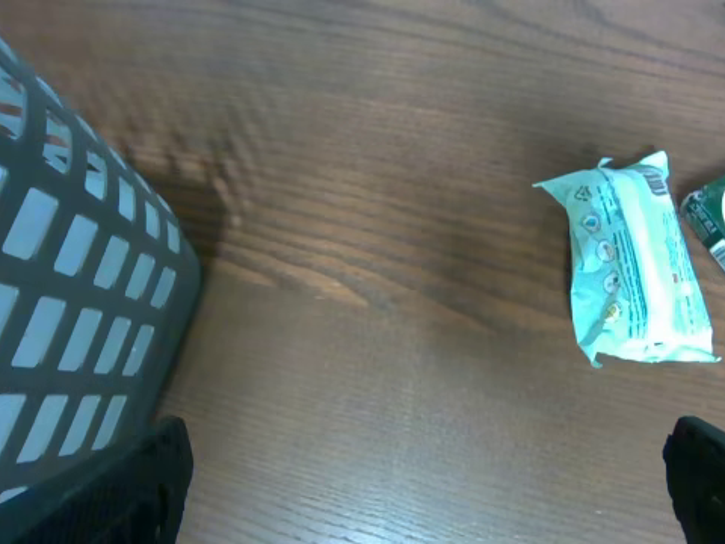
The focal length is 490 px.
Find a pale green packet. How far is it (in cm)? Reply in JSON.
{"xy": [641, 322], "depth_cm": 24.7}
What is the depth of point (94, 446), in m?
0.229
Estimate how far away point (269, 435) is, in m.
0.283
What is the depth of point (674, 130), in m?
0.314
